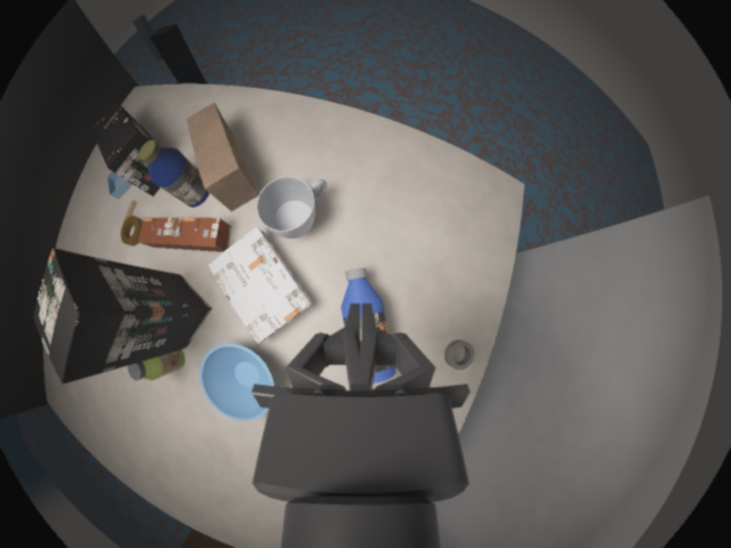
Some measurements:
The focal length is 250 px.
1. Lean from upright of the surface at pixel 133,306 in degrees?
0
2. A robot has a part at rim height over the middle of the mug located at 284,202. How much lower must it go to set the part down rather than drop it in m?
0.069
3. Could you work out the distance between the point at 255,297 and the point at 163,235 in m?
0.194
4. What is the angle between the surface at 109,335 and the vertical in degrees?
0
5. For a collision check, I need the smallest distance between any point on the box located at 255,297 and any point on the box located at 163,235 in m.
0.012
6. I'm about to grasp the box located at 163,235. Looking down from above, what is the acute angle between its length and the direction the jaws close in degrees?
4
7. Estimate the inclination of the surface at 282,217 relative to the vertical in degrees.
89
